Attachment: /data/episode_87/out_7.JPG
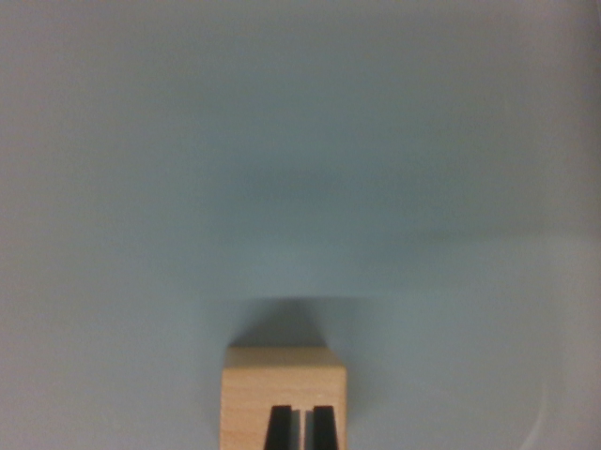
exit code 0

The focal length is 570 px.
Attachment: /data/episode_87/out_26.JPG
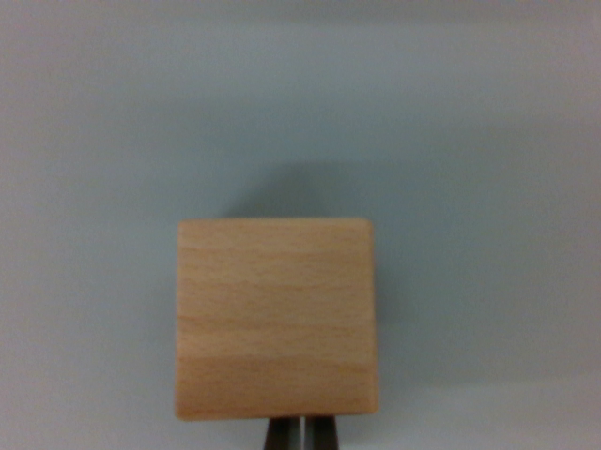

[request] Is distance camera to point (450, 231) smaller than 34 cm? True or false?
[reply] True.
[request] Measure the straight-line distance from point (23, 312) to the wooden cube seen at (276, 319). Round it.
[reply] 8 cm.
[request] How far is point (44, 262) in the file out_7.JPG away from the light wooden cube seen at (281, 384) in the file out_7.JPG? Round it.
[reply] 11 cm.
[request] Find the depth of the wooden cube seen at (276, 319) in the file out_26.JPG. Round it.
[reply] 11 cm.
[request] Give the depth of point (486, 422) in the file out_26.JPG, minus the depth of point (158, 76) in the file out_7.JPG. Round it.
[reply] -7 cm.
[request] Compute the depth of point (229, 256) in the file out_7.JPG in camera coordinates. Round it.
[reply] 24 cm.
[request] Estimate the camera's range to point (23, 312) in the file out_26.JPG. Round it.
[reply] 16 cm.
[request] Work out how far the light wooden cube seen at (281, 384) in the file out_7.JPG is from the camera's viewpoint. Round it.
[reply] 20 cm.
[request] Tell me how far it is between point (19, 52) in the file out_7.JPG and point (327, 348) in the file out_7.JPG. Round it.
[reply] 17 cm.
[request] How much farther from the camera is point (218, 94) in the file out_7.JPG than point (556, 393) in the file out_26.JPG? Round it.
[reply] 7 cm.
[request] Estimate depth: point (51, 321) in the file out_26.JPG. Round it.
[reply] 16 cm.
